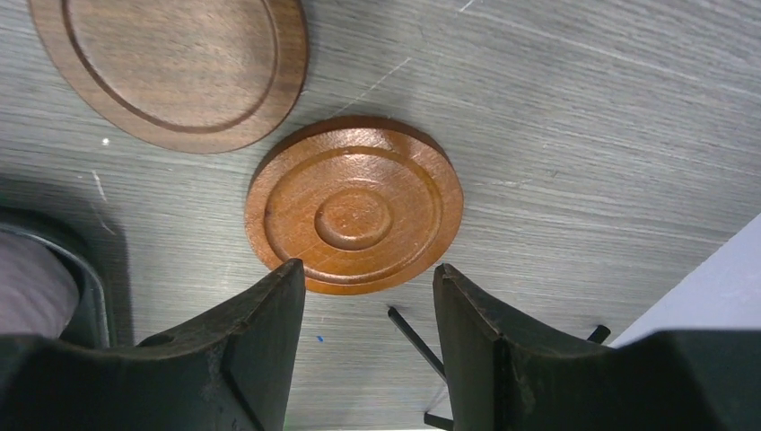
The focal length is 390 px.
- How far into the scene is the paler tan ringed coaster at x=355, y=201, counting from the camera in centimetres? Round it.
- 19 cm
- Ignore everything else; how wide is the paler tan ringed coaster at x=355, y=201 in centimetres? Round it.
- 11 cm
